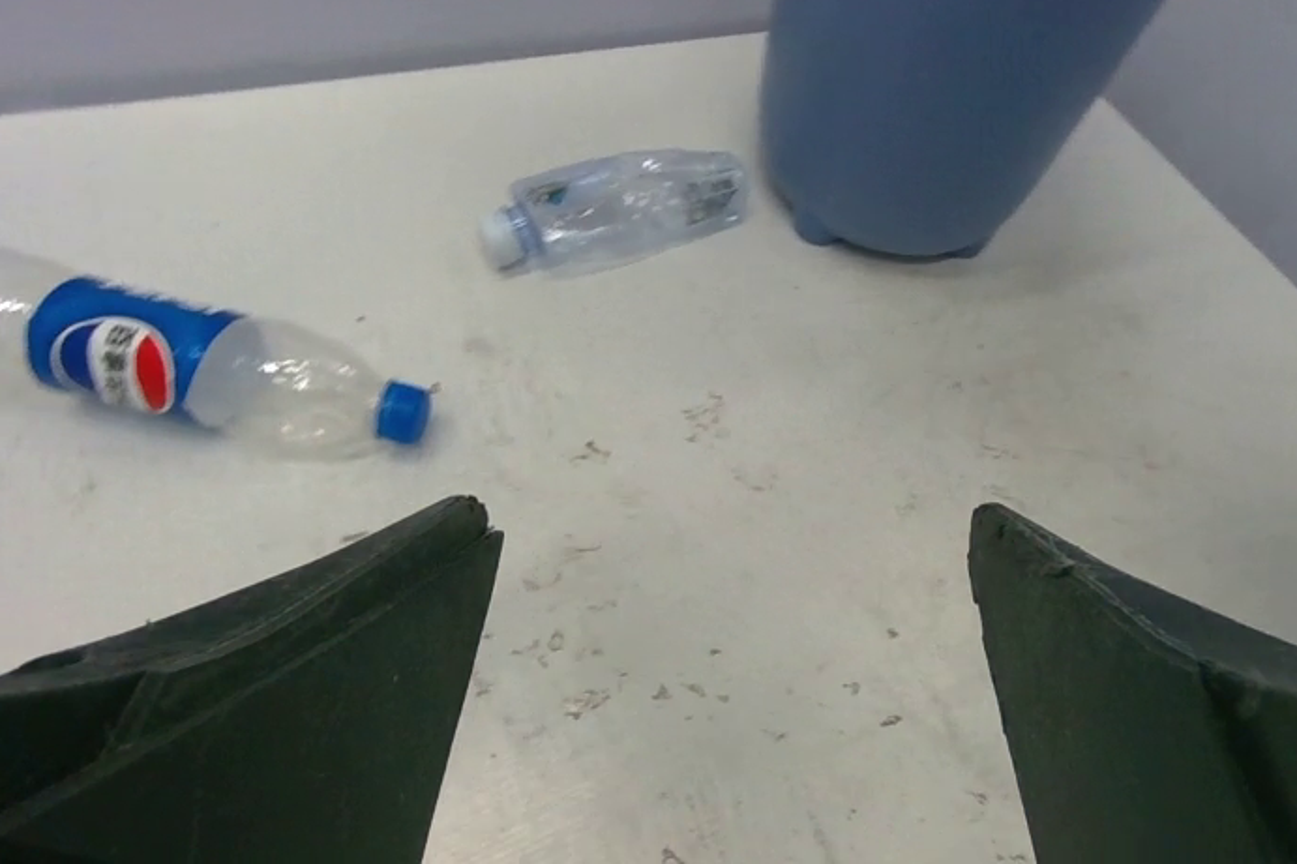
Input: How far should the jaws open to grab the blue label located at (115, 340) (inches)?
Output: 2.1 in or so.
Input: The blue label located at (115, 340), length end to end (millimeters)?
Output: around 75 mm
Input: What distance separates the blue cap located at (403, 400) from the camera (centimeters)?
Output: Roughly 40.1 cm.
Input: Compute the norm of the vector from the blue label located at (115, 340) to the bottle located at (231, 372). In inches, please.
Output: Close to 2.0 in.
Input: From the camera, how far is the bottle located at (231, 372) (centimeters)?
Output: I'd say 37.9 cm.
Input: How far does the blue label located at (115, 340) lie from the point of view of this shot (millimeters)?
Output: Roughly 367 mm from the viewpoint.
